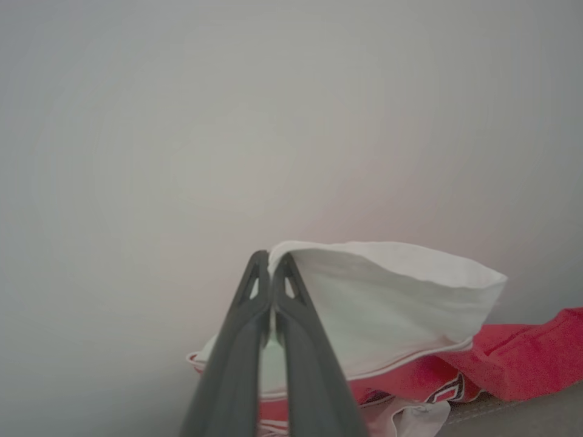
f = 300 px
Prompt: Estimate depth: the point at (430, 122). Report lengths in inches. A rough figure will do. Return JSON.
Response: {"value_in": 10}

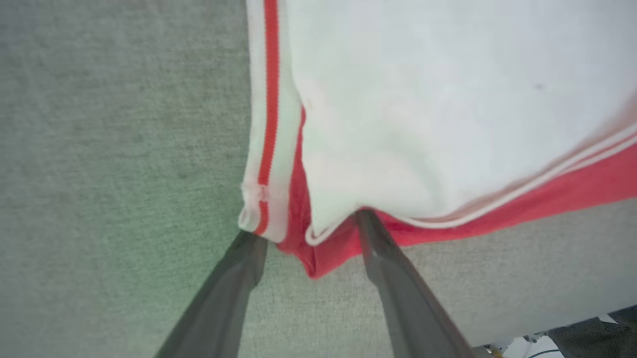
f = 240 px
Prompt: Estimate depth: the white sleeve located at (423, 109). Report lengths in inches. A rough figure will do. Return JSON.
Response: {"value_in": 3}

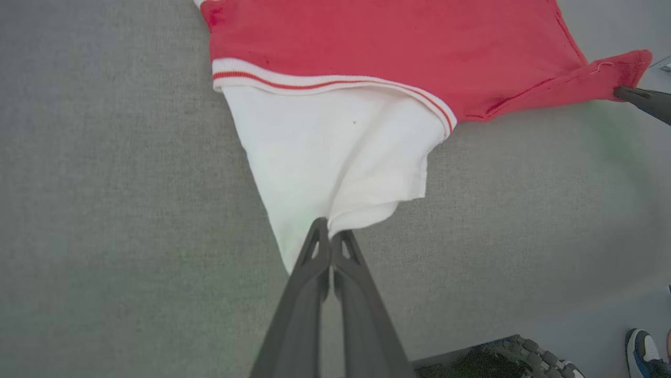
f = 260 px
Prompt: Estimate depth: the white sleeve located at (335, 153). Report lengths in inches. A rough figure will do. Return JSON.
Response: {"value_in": 7}

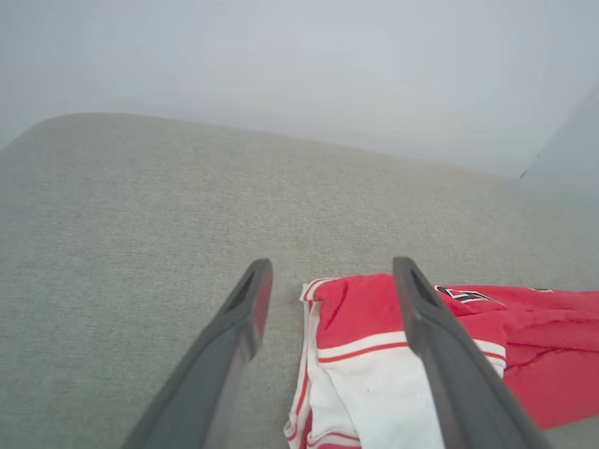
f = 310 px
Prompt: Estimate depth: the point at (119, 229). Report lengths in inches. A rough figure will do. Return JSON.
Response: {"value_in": 12}

